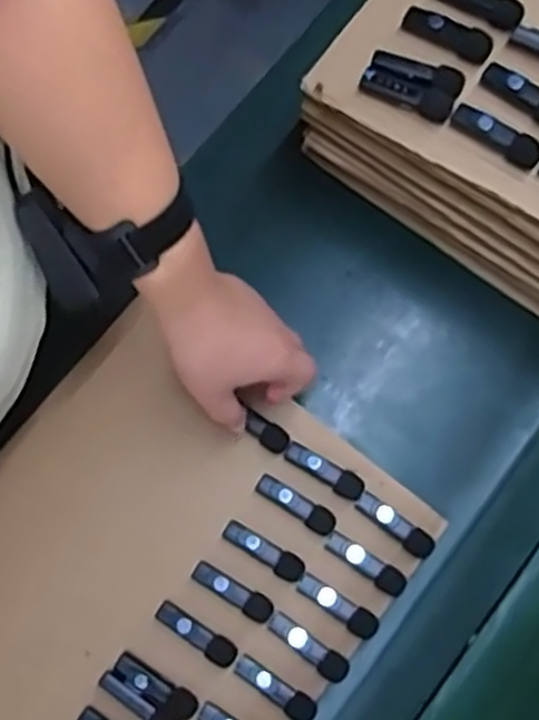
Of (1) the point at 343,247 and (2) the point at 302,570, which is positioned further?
(1) the point at 343,247

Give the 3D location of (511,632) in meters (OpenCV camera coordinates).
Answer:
(0.184, 0.208, 0.584)

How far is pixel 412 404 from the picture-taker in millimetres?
622

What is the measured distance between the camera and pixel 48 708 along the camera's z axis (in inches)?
21.42

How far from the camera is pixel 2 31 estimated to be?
36.3cm

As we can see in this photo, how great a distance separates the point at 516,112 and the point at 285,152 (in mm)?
195

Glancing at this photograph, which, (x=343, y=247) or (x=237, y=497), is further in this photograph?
(x=343, y=247)

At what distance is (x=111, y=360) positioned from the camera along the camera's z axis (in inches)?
23.43

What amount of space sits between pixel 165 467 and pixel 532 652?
0.31 metres

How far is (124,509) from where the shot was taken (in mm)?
582

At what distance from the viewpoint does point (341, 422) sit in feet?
2.01

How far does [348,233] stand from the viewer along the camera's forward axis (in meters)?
0.68

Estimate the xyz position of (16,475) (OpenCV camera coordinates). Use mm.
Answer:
(-189, 87, 586)

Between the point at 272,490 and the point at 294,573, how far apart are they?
0.206 ft

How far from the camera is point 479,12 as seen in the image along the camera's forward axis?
0.57 meters

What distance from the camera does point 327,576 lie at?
0.56 m

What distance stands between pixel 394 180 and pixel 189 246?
20.7 centimetres

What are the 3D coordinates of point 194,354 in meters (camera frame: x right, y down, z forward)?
(-0.048, -0.002, 0.509)

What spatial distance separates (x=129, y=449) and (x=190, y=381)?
0.336 feet

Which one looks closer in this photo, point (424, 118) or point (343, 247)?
point (424, 118)

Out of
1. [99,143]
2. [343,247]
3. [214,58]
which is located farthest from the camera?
[214,58]

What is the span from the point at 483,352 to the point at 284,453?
18.8 centimetres

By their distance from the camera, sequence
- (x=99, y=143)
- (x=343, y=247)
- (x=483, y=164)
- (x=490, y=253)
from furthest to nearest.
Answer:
1. (x=343, y=247)
2. (x=490, y=253)
3. (x=483, y=164)
4. (x=99, y=143)
